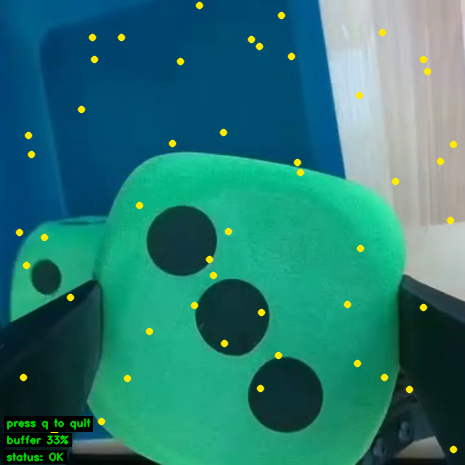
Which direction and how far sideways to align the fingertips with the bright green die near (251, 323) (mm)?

2 to the left

